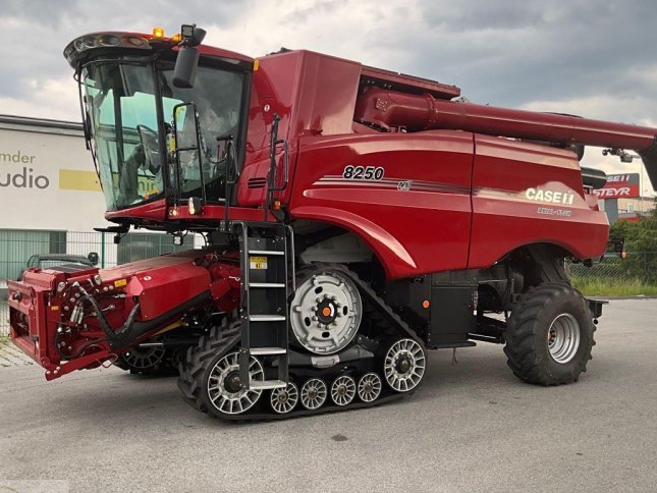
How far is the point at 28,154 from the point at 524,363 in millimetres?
18938

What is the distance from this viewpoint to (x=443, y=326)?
723cm

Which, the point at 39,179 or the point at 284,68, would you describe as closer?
the point at 284,68

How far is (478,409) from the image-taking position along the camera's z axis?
20.6 feet

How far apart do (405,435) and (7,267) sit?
1269cm

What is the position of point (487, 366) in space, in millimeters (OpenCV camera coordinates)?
(2142, 1612, 8694)

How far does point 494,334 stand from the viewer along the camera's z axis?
789 centimetres

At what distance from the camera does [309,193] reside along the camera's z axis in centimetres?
607

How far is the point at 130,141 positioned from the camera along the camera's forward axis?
20.3 feet

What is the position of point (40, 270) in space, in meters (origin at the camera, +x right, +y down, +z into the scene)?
(-2.76, 0.23, 6.33)

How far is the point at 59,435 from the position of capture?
540 centimetres

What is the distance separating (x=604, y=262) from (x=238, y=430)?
24.2 m

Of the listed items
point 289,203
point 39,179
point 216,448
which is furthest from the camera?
point 39,179

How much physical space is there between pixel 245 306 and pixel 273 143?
4.68 ft

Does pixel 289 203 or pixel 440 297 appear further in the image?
pixel 440 297

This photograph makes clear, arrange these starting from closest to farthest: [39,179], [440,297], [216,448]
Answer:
1. [216,448]
2. [440,297]
3. [39,179]

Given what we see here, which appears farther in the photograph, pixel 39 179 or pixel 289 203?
pixel 39 179

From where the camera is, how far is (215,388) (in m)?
5.52

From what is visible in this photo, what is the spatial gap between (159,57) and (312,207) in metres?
1.90

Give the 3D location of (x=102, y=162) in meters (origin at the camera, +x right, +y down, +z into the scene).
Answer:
(-2.25, -0.84, 6.56)

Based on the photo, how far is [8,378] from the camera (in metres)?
7.78

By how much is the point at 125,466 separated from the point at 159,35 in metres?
3.47

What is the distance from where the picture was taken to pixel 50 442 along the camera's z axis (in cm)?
520
